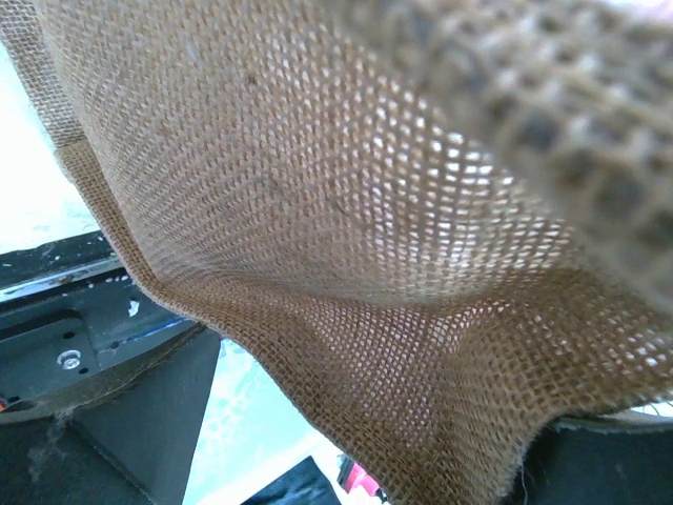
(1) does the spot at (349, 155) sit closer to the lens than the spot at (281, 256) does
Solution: yes
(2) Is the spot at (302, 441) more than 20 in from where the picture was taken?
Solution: yes
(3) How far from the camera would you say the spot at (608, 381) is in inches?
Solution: about 2.4 in
